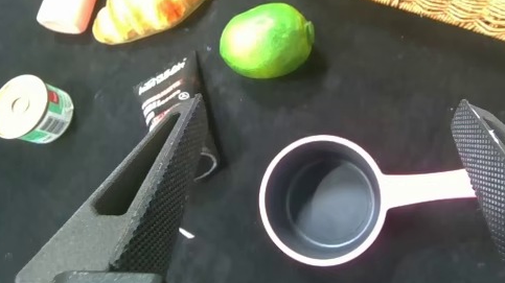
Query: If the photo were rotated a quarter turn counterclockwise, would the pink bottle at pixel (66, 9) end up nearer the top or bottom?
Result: bottom
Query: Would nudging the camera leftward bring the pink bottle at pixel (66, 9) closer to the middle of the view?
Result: yes
